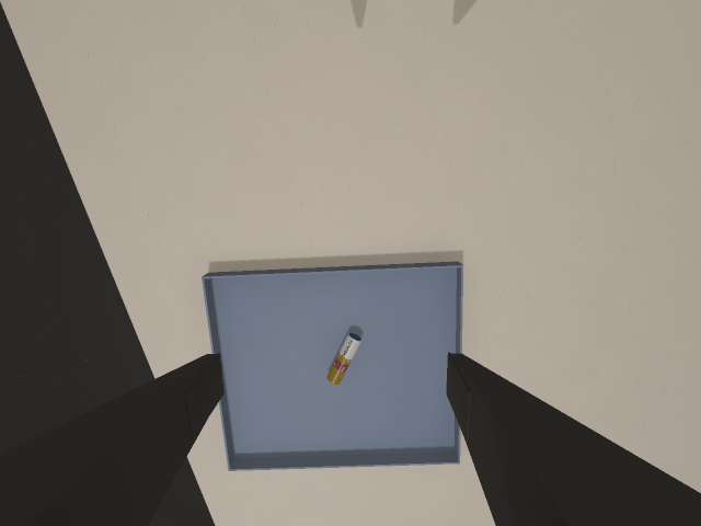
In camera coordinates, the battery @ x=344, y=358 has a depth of 0.442 m.
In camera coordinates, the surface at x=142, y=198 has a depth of 0.426 m.
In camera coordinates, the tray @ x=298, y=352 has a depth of 0.461 m.
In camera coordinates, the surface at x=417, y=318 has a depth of 0.449 m.
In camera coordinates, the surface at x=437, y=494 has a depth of 0.507 m.
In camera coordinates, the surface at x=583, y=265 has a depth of 0.436 m.
